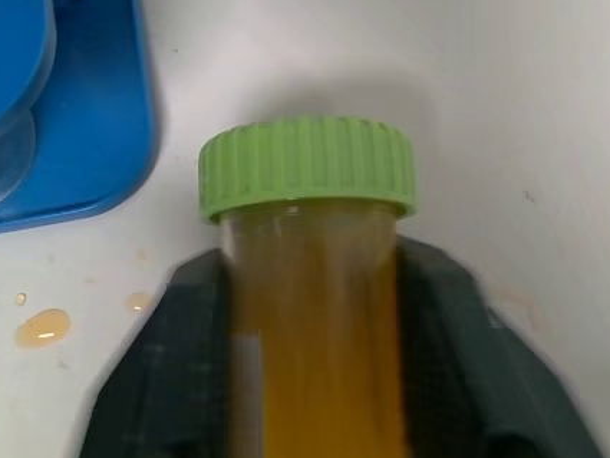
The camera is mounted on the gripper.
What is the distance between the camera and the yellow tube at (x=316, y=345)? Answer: Roughly 8.0 centimeters from the viewpoint.
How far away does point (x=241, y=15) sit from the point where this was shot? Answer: Roughly 11.9 centimeters.
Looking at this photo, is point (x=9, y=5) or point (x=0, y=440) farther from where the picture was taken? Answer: I think point (x=0, y=440).
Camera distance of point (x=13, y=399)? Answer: Approximately 11.2 centimeters.
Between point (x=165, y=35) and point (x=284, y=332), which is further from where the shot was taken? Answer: Point (x=165, y=35) sits farther back.
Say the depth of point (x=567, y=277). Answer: 11.1 centimeters from the camera.
